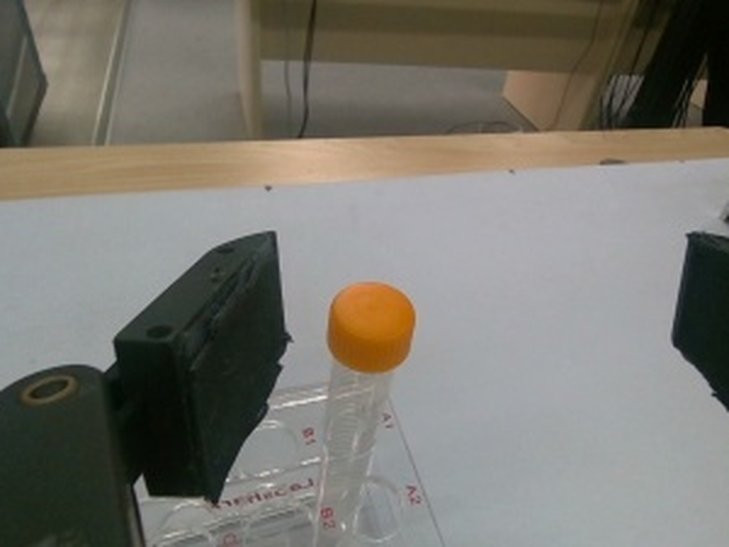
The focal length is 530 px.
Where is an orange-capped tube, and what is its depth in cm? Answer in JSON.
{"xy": [373, 309], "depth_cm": 12.7}
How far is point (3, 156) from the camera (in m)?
0.38
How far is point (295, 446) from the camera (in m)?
0.15
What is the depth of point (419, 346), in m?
0.28
